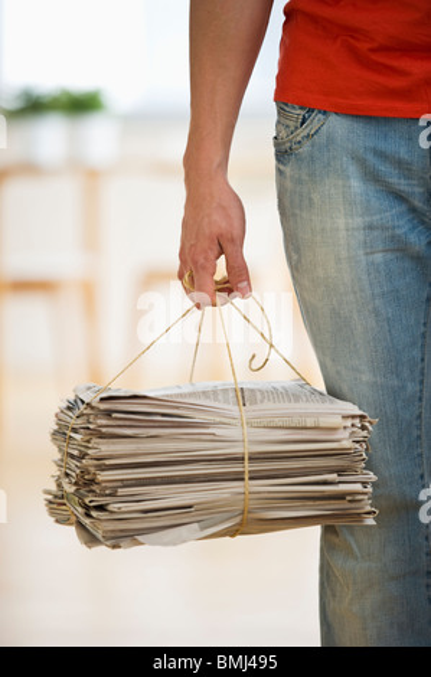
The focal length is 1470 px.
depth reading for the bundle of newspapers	1.76 meters
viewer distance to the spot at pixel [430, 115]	1.85 meters
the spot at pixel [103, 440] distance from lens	1.74 meters
